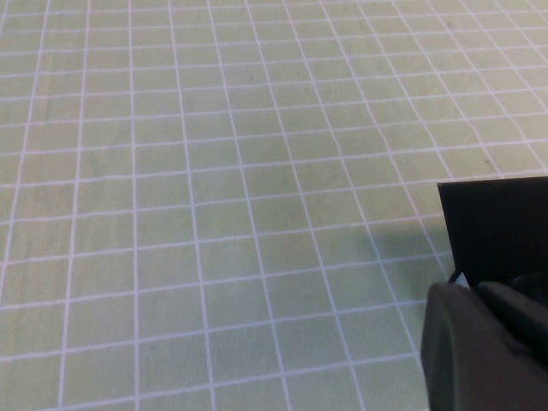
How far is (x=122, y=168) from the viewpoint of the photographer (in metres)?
0.465

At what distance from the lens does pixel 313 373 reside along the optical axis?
1.159ft

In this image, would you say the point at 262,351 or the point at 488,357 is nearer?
the point at 488,357

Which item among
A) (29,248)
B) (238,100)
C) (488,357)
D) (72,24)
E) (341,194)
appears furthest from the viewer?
(72,24)

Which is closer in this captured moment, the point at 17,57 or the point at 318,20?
the point at 17,57

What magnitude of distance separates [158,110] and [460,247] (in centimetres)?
31.6

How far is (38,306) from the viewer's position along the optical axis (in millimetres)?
374

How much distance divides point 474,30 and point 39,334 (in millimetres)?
586

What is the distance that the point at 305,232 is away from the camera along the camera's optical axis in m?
0.429

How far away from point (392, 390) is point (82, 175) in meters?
0.309

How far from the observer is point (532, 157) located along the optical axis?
1.641ft

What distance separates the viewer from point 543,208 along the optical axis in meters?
0.370

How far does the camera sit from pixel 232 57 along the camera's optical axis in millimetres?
581

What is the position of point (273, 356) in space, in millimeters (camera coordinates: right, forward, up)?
(2, 360, -100)

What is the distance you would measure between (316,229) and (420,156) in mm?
140

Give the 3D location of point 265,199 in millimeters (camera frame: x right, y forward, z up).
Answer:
(-4, 450, 11)

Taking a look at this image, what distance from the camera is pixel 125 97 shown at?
1.733 ft

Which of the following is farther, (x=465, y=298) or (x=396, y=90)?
(x=396, y=90)

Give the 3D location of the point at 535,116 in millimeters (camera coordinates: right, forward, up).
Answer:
(275, 542, 101)

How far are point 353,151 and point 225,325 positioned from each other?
0.216 metres

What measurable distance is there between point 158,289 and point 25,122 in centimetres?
23.4

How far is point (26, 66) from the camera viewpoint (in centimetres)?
55.2

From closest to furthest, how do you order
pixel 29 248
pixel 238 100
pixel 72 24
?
pixel 29 248 → pixel 238 100 → pixel 72 24
